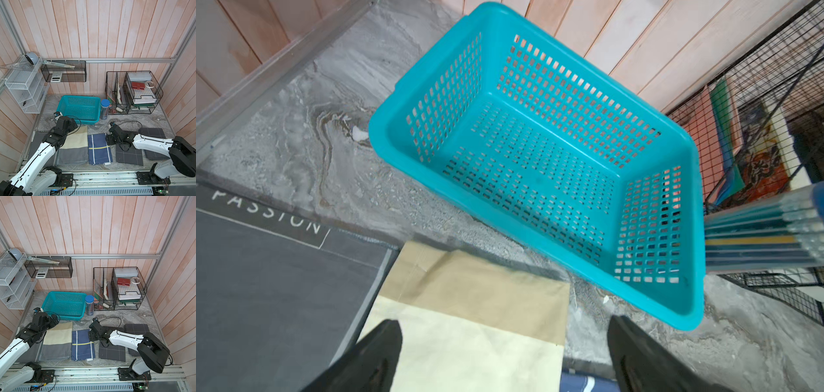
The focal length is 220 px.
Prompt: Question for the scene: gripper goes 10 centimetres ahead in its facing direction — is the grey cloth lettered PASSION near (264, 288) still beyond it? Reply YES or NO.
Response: NO

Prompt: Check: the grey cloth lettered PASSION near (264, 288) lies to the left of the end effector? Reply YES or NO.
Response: YES

